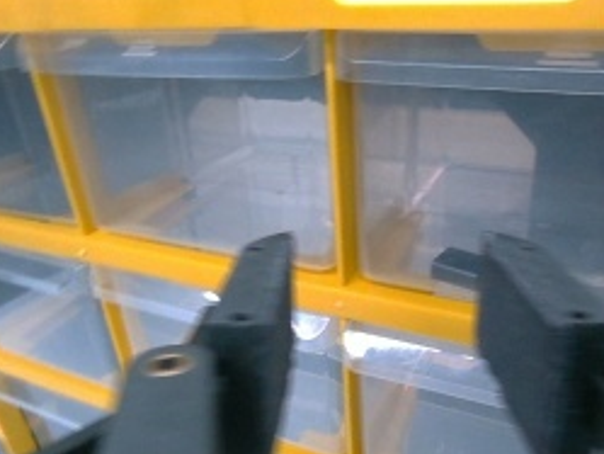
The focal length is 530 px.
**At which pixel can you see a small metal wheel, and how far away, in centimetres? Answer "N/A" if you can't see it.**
N/A

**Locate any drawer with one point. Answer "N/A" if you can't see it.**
(595, 180)

